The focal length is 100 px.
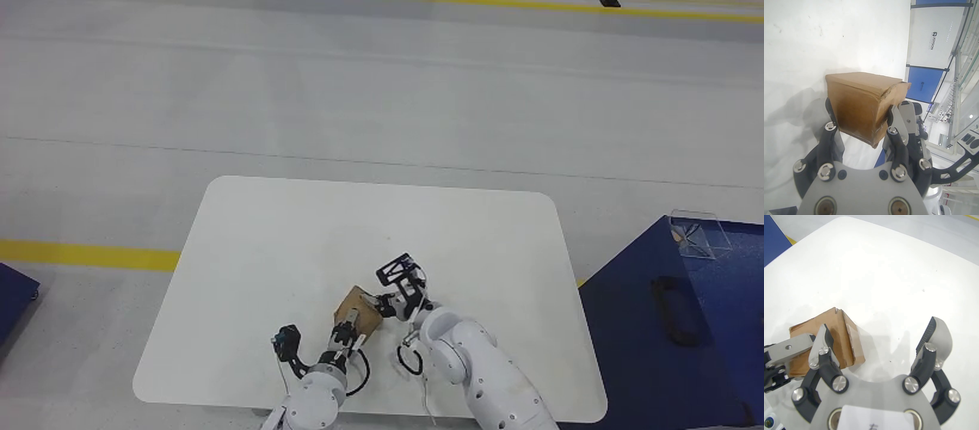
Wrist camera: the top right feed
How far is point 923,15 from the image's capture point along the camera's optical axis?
211.0 centimetres

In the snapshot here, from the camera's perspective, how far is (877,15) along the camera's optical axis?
0.183m

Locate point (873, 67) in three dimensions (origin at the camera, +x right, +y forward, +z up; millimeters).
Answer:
(5, 227, 92)

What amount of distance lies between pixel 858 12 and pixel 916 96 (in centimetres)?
420.4

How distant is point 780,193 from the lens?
10.5 cm

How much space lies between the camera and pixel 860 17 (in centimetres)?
14.5

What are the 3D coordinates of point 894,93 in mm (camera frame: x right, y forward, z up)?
(29, 125, 18)

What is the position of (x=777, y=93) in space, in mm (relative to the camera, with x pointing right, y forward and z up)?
(-87, 81, 13)

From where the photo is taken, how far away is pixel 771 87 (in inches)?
2.99

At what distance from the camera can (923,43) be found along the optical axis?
257.5cm

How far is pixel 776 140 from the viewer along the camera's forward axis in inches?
3.54

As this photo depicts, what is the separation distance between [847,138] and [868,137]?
118 millimetres

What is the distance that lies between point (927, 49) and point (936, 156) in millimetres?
4761

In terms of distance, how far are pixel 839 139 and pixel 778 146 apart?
0.230 feet

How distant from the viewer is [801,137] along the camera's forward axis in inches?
4.52

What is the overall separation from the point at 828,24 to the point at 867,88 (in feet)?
0.292

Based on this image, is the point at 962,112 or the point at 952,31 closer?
the point at 952,31

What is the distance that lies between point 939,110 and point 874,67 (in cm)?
703.8

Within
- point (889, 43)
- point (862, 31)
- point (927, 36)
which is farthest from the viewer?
point (927, 36)

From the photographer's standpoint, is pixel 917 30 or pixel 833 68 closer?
pixel 833 68

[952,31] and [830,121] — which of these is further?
[952,31]

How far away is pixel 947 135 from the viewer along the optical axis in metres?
5.698

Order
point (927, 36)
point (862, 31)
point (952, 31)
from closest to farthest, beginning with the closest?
point (862, 31) < point (952, 31) < point (927, 36)
